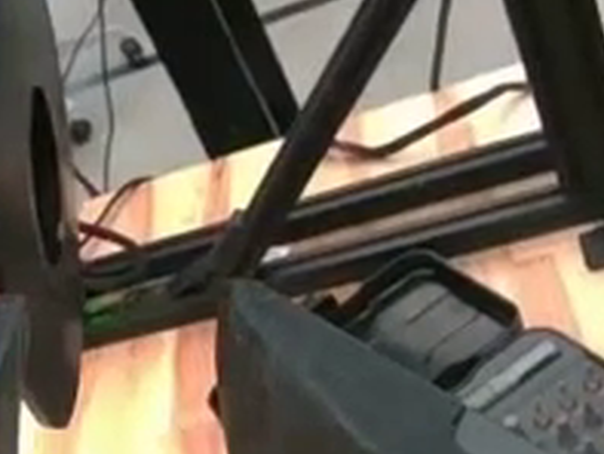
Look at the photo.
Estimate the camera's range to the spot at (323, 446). approx. 8.4 centimeters
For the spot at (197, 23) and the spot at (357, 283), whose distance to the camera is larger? the spot at (197, 23)
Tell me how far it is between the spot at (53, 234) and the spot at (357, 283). approx. 51.0 centimeters
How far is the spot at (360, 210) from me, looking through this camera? approx. 67.9 centimeters
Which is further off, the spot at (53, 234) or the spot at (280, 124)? the spot at (280, 124)
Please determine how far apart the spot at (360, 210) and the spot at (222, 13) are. approx. 44.3 centimeters
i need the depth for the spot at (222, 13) approx. 105.0 centimeters
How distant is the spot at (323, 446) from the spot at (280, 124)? approx. 109.5 centimeters
